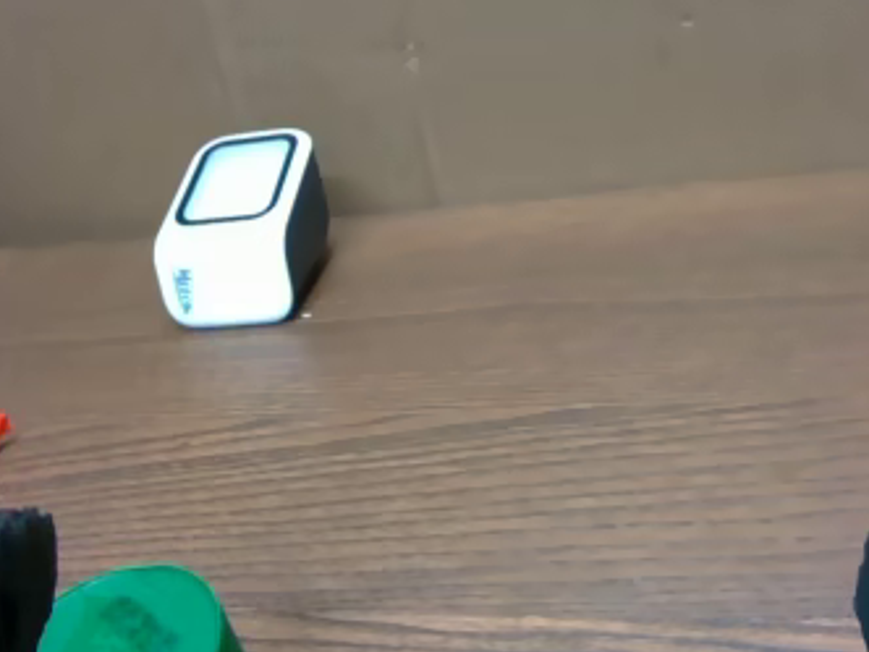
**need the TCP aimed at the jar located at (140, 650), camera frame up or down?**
down

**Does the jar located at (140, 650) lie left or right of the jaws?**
left

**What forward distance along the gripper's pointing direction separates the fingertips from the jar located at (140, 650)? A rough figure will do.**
roughly 82 millimeters

